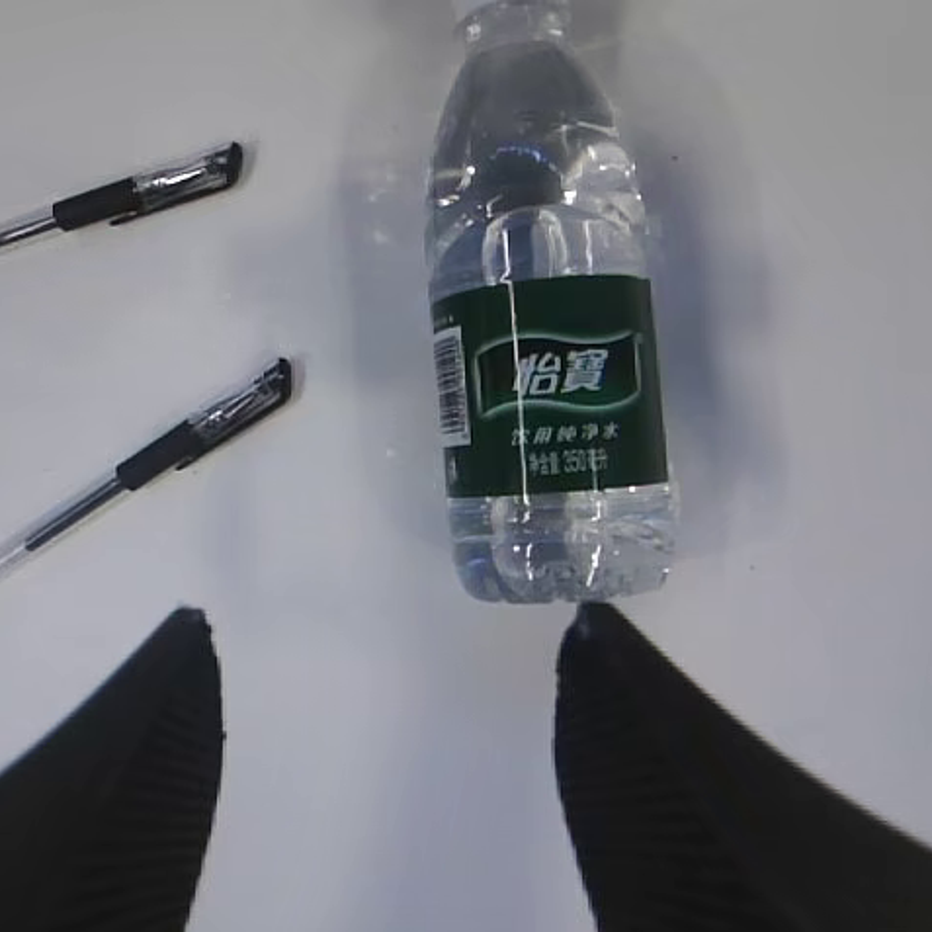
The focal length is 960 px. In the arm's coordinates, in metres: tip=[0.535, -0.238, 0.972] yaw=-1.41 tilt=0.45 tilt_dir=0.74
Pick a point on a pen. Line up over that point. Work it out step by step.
Pen: at (145, 194)
Going straight down, the gripper lands at: (498, 509)
Offset right in the picture: about -0.124 m
Offset up in the picture: about 0.094 m
Picture right, in the arm's axes = (cos(yaw), sin(yaw)) = (cos(-1.41), sin(-1.41)) = (0.160, -0.987)
Picture up, in the arm's axes = (-sin(yaw), cos(yaw)) = (0.987, 0.160)
Move = offset right * picture right + offset up * picture up = -0.124 * (0.160, -0.987) + 0.094 * (0.987, 0.160) = (0.073, 0.137) m
Goal = tip + move = (0.535, -0.238) + (0.073, 0.137) = (0.608, -0.101) m
Distance to move = sqrt(0.073^2 + 0.137^2) = 0.155 m
Lined up to begin with (within 0.02 m)? 0.155 >= 0.02, so no
